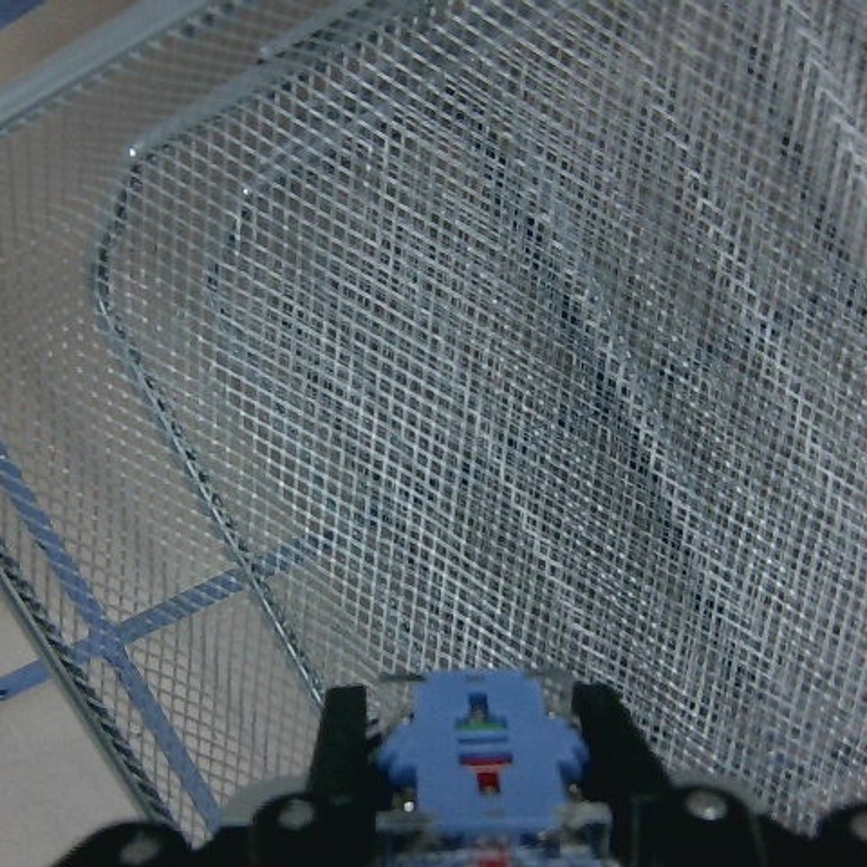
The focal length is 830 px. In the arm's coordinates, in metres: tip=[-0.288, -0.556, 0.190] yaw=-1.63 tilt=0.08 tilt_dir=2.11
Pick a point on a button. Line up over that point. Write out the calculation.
Button: at (479, 757)
Going straight down, the gripper lands at: (468, 533)
Offset right in the image ~ 0.001 m
Offset up in the image ~ 0.012 m (measured parallel to the ground, though from here the point appears below the landing spot)
Image right, in the arm's axes = (cos(yaw), sin(yaw)) = (cos(-1.63), sin(-1.63)) = (-0.059, -0.998)
Image up, in the arm's axes = (-sin(yaw), cos(yaw)) = (0.998, -0.059)
Move = offset right * image right + offset up * image up = 0.001 * (-0.059, -0.998) + 0.012 * (0.998, -0.059) = (0.012, -0.002) m
Goal = tip + move = (-0.288, -0.556) + (0.012, -0.002) = (-0.276, -0.558) m
Length of the move = sqrt(0.012**2 + (-0.002)**2) = 0.012 m
Lined up already (within 0.02 m)? 0.012 < 0.02, so yes
